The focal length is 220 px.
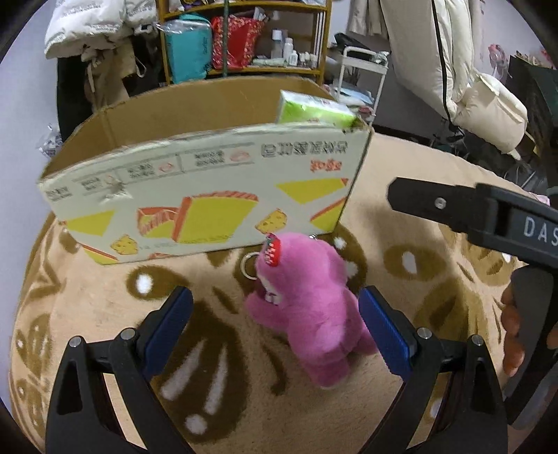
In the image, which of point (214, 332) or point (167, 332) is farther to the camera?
point (214, 332)

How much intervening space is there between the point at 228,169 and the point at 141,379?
111 mm

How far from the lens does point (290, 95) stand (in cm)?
12.7

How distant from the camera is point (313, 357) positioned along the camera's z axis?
11.0cm

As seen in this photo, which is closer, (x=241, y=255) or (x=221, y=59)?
(x=241, y=255)

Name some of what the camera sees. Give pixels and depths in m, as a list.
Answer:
- pink plush toy [307,307]: 0.123 m
- cardboard box [209,195]: 0.132 m
- blanket [390,233]: 0.214 m

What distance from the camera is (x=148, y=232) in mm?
142

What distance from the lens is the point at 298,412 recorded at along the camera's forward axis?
112 mm

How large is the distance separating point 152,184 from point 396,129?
1.563m

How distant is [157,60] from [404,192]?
3.784 feet

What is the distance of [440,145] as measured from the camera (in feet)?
2.831

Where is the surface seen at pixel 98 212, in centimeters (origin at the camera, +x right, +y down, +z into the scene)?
(-12.4, -1.1, 11.3)

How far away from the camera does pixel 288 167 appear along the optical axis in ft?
0.427

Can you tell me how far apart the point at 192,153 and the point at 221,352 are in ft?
0.449

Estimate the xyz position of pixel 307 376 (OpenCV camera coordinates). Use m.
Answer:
(0.023, 0.110, 0.131)

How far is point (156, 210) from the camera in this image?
12.8 centimetres

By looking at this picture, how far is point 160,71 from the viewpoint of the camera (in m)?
0.712
